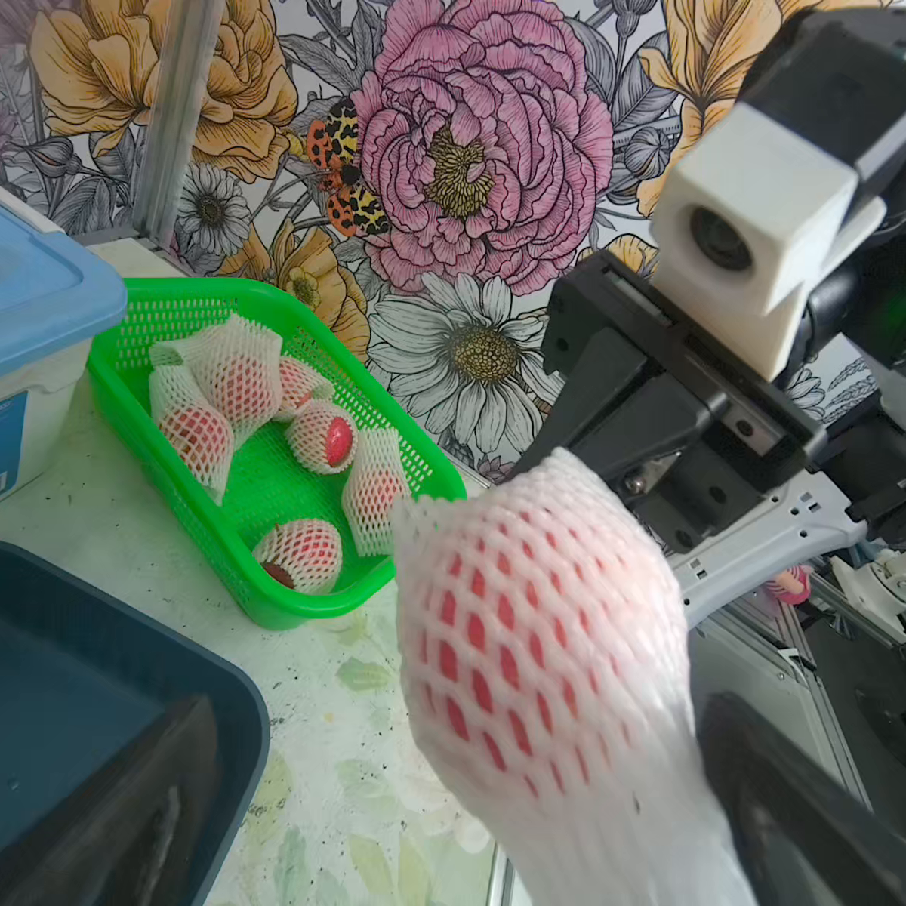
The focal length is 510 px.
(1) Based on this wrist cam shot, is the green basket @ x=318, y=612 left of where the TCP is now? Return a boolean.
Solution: true
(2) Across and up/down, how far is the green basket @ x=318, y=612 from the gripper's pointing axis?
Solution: Left by 10.5 cm, then down by 18.5 cm.
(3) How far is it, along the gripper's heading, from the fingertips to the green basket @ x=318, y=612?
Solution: Approx. 21.5 cm.
